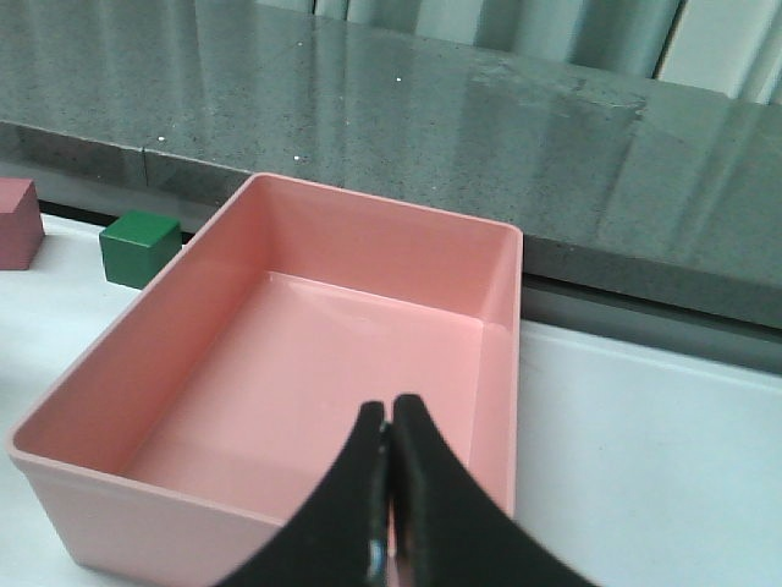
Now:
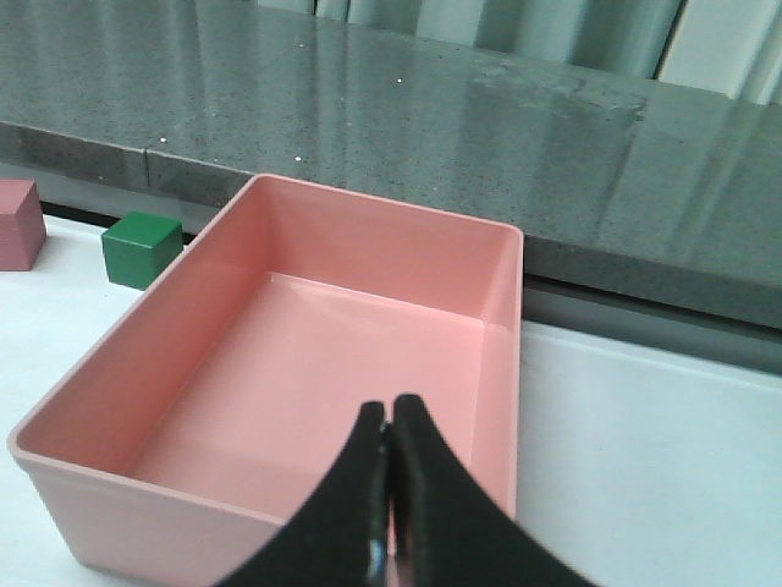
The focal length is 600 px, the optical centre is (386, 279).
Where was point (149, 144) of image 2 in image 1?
[147, 143]
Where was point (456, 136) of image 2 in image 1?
[455, 135]
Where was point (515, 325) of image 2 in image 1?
[514, 325]
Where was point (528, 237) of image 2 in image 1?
[527, 237]
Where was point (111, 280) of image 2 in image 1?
[109, 279]
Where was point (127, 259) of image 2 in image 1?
[125, 258]
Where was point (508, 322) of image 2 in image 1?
[507, 321]
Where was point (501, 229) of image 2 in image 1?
[500, 228]
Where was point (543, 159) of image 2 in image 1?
[542, 158]
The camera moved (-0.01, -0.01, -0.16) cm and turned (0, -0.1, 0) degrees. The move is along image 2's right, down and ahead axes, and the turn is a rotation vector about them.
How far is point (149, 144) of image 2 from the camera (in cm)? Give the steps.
Match in image 1: (147, 143)
Lens distortion: small
Corrected for the turn = (147, 143) rotated by (0, 0.1, 0) degrees = (148, 143)
Parallax in x = 148 - 149 = -1 px, too small to triangulate
Depth by eye ~ 56.2 cm
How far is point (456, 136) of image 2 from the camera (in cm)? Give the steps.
Match in image 1: (455, 135)
Lens distortion: small
Corrected for the turn = (455, 135) rotated by (0, 0.1, 0) degrees = (456, 135)
Parallax in y = 135 - 136 = -1 px, too small to triangulate
Depth by eye ~ 70.0 cm
